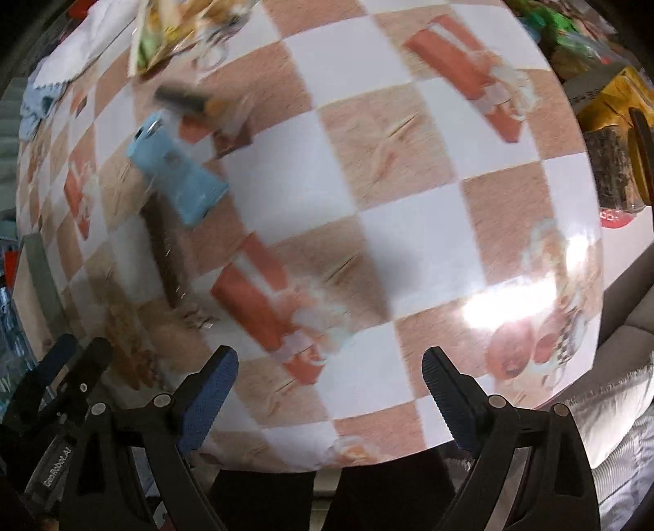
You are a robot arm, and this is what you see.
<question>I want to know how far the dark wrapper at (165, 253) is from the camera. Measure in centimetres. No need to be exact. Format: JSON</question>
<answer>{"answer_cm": 12}</answer>
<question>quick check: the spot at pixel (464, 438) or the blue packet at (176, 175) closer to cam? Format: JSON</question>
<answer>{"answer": "spot at pixel (464, 438)"}</answer>
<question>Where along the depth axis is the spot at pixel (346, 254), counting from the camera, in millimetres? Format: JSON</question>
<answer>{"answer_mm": 113}</answer>
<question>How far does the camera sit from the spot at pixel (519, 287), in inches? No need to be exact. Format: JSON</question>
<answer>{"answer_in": 4}</answer>
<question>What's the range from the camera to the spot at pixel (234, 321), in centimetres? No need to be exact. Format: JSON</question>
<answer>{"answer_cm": 13}</answer>
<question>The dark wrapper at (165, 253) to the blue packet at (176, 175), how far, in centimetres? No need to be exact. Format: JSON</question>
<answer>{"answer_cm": 4}</answer>
